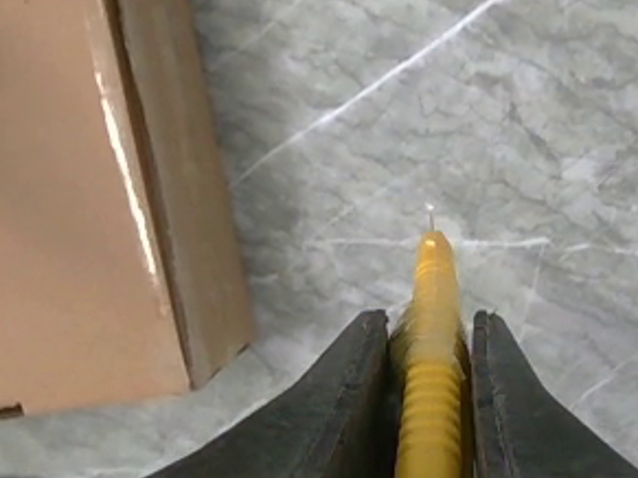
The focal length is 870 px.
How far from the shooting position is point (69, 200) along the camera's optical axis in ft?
0.952

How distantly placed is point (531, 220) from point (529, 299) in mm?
30

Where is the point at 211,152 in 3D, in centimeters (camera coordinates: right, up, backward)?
(-3.7, 3.1, -31.4)

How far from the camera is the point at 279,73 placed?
1.089ft

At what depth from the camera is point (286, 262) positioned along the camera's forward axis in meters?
0.344

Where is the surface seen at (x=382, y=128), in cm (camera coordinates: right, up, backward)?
(2.4, 4.2, -32.5)

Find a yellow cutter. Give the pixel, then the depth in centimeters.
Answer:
[430, 365], 12.9 centimeters

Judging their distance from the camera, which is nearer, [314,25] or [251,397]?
[314,25]

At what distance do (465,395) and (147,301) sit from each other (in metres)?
0.182

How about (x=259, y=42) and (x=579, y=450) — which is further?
(x=259, y=42)

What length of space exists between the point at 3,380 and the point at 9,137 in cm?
8.2

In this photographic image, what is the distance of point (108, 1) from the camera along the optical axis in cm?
27.5

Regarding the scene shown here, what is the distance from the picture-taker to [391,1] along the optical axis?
1.038 feet

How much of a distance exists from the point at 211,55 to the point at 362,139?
66 mm

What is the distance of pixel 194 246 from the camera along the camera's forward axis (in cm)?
29.7

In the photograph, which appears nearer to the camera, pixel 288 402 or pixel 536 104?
pixel 288 402

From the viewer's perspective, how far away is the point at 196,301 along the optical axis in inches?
11.49

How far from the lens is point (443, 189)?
323 mm
